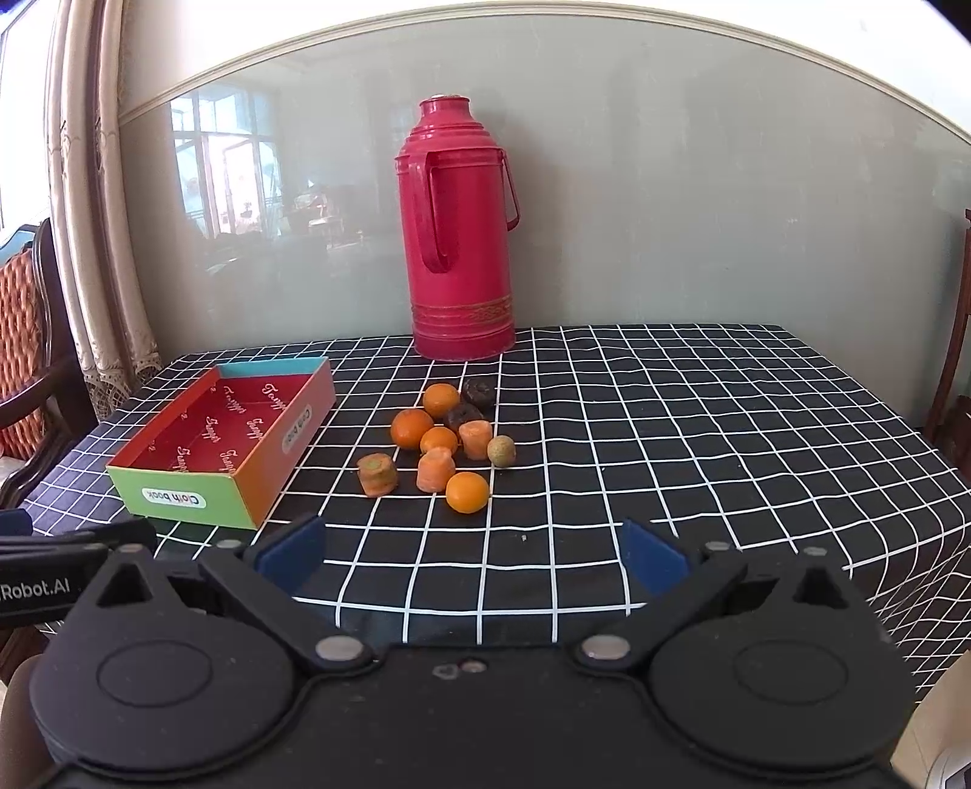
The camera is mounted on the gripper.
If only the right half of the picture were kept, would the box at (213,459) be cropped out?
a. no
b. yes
b
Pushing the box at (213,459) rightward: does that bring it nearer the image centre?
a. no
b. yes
b
